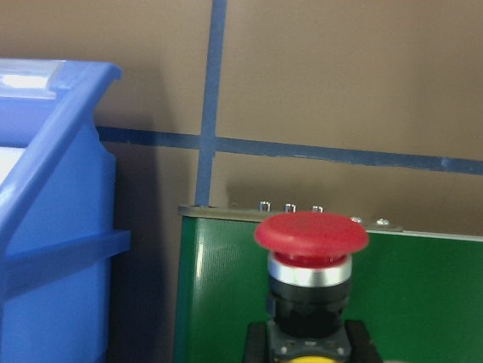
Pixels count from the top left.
1. Which side of the white foam would you tap to send it away from the middle of the picture, left or right?
Right.
2. If the white foam were nudged away from the picture's centre line, which way would it travel, left or right?
Left.
3. A list sorted from nearest to farthest from the camera puts the red button at pixel 304,238 before the white foam. Is that order correct or wrong?
Correct.
4. To stretch a string straight from the camera to one object, which needs the shorter string, the white foam or the red button at pixel 304,238?
The red button.
